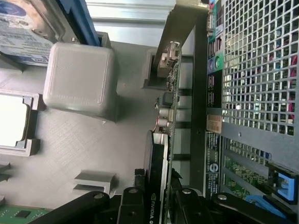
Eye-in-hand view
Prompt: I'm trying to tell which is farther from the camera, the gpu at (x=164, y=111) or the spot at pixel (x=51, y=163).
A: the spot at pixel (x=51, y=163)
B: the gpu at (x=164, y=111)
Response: A

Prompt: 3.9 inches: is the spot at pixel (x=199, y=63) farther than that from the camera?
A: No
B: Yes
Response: B

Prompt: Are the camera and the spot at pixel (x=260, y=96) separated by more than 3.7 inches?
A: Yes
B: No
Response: A

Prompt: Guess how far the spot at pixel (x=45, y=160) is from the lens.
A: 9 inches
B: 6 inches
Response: A

